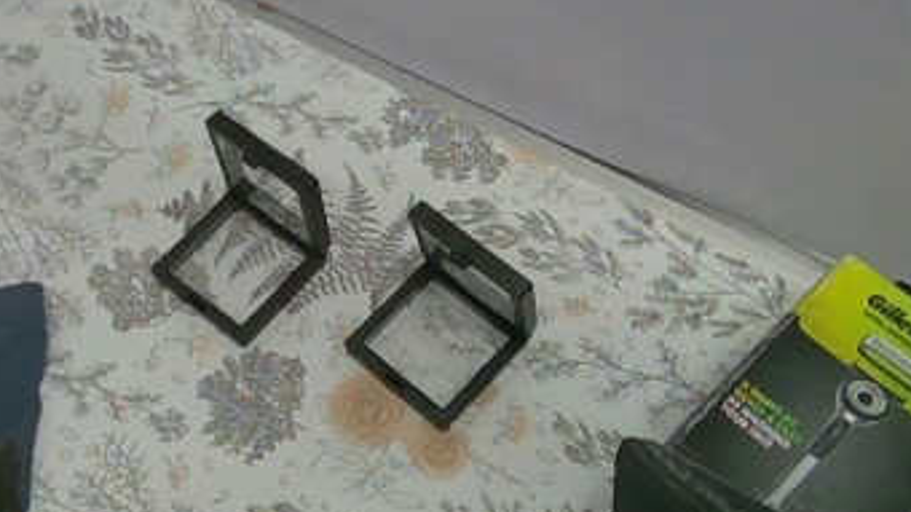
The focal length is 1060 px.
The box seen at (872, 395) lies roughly 14.8 inches from the fingertips.
